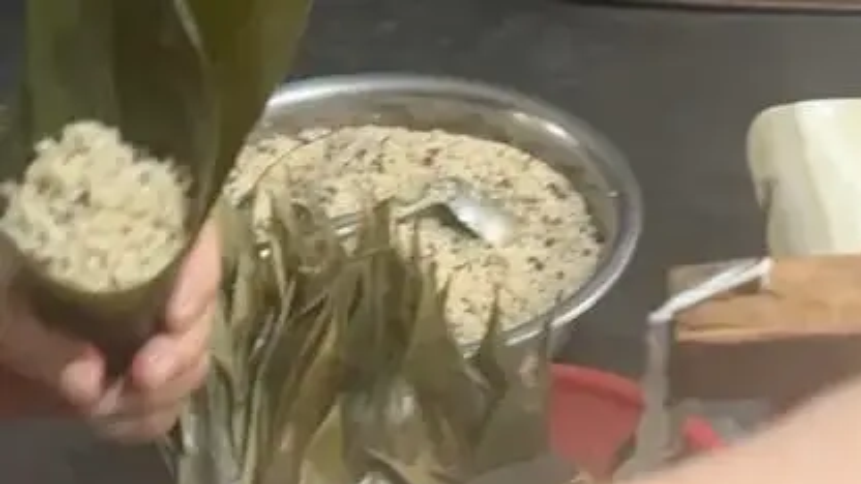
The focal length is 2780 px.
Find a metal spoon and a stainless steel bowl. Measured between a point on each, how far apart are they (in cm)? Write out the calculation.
Metal spoon: pixel (456, 207), depth ≈ 190.4 cm
Stainless steel bowl: pixel (487, 125), depth ≈ 199.8 cm
Offset in the image plane ≈ 6.9 cm
Depth offset = 199.8 - 190.4 = 9.4 cm
Total distance = √(offset in the image plane² + depth offset²) = √(6.9² + 9.4²) = 11.7 cm
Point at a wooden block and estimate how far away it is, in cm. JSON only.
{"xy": [797, 327], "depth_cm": 150.2}
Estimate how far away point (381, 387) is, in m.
1.619
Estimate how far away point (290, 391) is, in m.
1.608
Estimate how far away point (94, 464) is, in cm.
172.6
